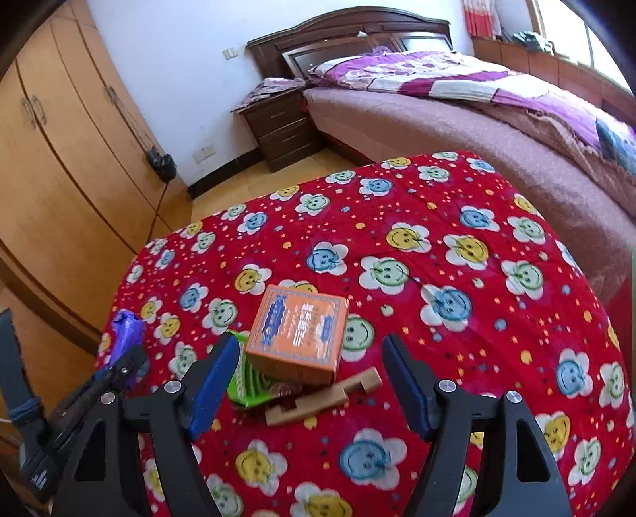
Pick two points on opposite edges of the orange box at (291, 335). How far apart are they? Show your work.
Real size ≈ 4.9 cm
Opposite edges: (251, 327), (342, 346)
Size in pixels = √((342 - 251)² + (346 - 327)²) = 93 px
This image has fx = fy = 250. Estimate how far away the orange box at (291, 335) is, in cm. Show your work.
Distance = focal length · real size / size in pixels = 250 · 4.9 / 93 = 13.2 cm
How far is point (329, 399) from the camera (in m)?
0.13
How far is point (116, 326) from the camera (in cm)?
17.8
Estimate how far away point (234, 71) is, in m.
1.27
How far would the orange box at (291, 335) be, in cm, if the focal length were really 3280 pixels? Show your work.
Distance = focal length · real size / size in pixels = 3280 · 4.9 / 93 = 172.8 cm
